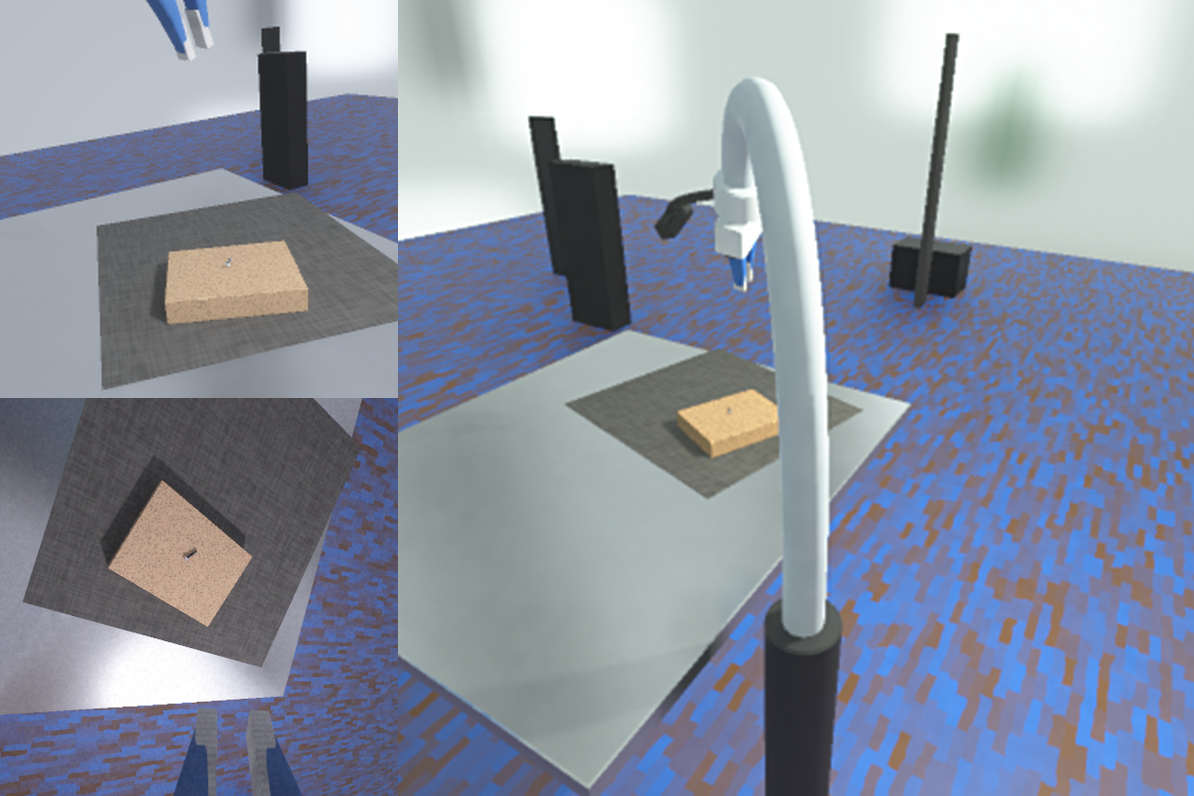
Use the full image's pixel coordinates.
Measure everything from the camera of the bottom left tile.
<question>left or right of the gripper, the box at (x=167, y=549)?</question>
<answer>Going by the photo, left.</answer>
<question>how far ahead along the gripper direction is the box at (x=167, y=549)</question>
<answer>Looks like 26.3 centimeters.</answer>
